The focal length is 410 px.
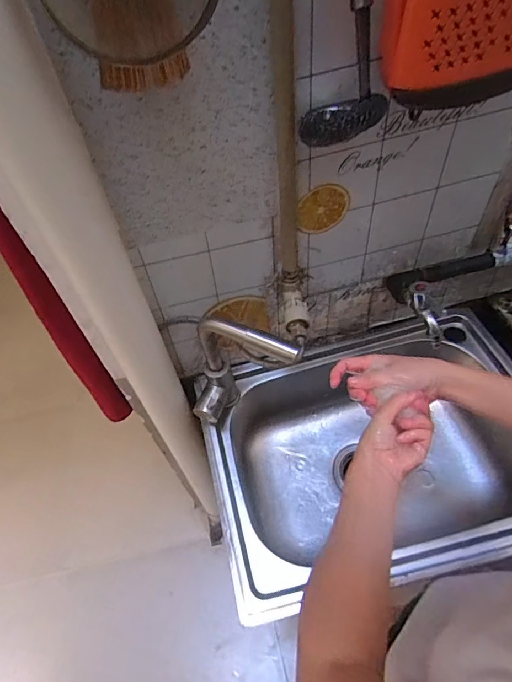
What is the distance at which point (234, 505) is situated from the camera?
0.65 metres

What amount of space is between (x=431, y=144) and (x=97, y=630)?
4.474ft

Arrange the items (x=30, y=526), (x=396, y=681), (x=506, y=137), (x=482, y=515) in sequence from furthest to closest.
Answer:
1. (x=30, y=526)
2. (x=482, y=515)
3. (x=506, y=137)
4. (x=396, y=681)

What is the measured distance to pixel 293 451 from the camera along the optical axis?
857 millimetres

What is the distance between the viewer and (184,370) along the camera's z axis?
745 mm

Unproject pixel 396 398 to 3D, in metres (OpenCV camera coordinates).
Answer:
(0.155, 0.063, 0.488)

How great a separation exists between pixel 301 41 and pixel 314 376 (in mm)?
562

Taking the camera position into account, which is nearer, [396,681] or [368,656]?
[368,656]

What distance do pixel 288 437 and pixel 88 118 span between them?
680 mm

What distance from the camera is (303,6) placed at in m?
0.35

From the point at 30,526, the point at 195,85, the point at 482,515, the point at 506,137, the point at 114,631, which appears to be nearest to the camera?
the point at 195,85

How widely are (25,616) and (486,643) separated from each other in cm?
134.5

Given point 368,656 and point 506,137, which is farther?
point 506,137

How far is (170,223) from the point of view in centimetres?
49.5

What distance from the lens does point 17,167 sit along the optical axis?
338 mm

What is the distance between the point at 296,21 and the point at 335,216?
0.24m

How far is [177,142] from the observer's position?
42.1 centimetres

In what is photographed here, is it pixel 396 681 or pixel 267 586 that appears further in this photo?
pixel 267 586

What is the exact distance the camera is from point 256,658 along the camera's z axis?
43.59 inches

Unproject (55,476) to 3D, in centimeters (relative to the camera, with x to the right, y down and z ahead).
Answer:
(-69.1, 45.1, 135.7)

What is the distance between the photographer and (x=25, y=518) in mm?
1298

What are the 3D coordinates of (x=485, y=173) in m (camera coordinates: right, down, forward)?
(0.306, -0.231, 0.575)

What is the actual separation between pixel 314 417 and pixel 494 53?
0.66m
